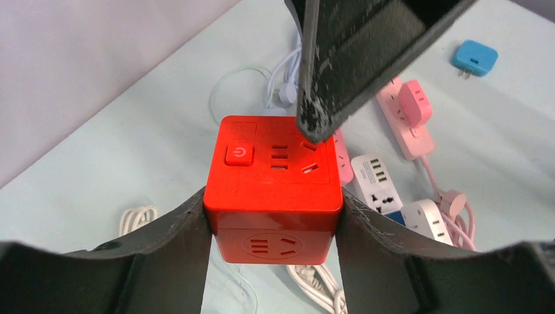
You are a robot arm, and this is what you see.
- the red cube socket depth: 4.6 in
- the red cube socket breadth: 2.2 in
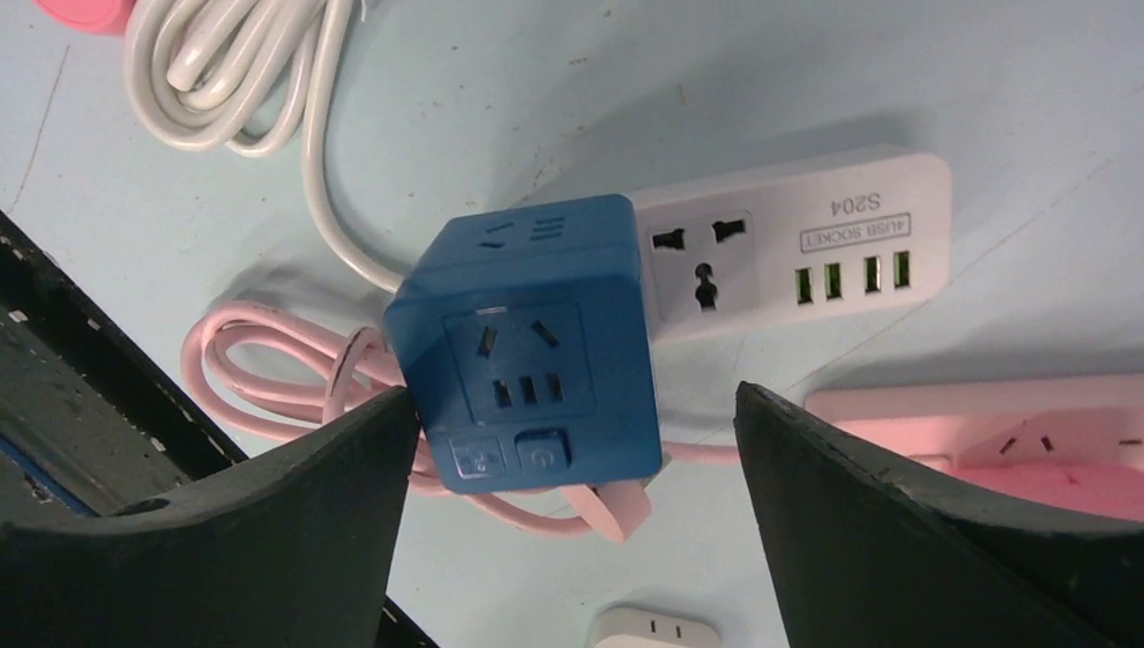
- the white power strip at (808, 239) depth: 7.3 in
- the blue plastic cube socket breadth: 2.3 in
